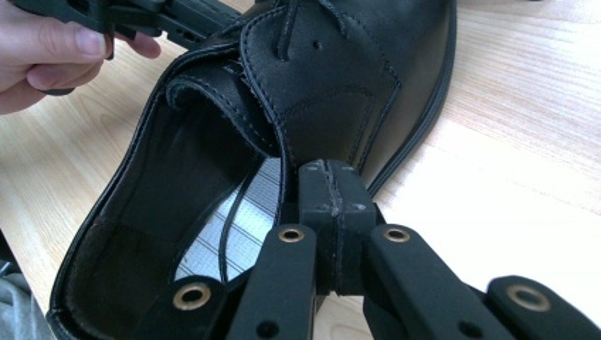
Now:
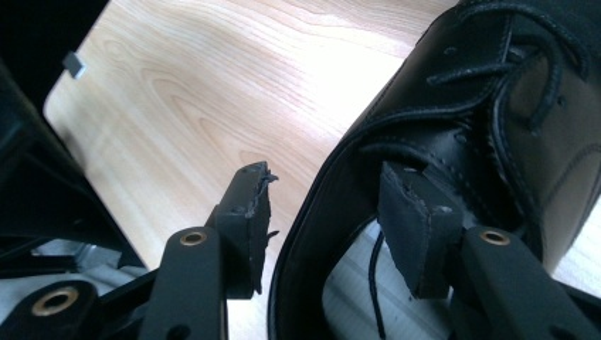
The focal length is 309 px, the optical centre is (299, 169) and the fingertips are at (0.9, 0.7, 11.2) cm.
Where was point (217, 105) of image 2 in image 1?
[120, 102]
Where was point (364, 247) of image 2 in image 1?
[218, 226]
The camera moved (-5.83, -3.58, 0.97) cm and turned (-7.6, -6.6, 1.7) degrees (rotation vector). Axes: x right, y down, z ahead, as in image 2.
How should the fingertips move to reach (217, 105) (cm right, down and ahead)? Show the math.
Same point in image 1: (120, 102)
Lens distortion: small
With the camera's turn undone = (120, 102) rotated by (7.6, 6.6, -1.7) degrees = (157, 68)
Parallax in x = 157 − 217 = -60 px
Pixels from centre = 157 − 299 = -142 px
Depth = (focal length × move right − pixels from centre × move ahead) ÷ parallax = (309 × (-5.83) − (-142) × 0.97) ÷ (-60) = (-1801.47 − (-137.74)) ÷ (-60) = -1663.73 ÷ (-60) = 27.7 cm
Right of the camera = (x − centre x) × depth ÷ focal length = (217 − 299) × 27.7 ÷ 309 = -7.4 cm
Down from the camera = (y − centre y) × depth ÷ focal length = (105 − 169) × 27.7 ÷ 309 = -5.7 cm
From the fingertips = (right, down, depth) − fingertips = (-7.4, -5.7, 27.7) − (0.9, 0.7, 11.2) = (-8.3, -6.4, 16.5) cm
Between the fingers? no
